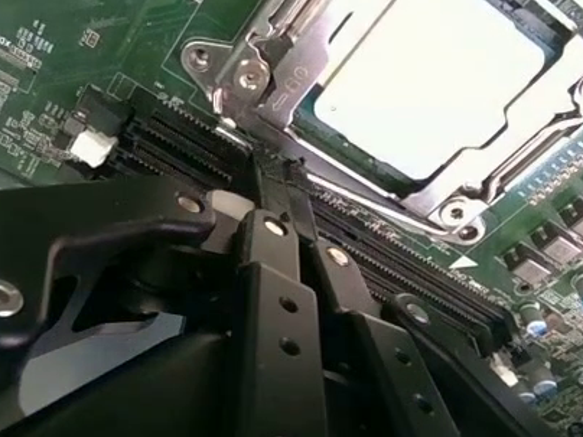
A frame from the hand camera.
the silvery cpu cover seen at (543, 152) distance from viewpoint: 6 inches
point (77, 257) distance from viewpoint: 3 inches
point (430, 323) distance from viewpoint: 5 inches
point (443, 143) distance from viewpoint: 6 inches
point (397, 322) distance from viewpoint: 5 inches
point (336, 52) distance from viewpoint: 5 inches
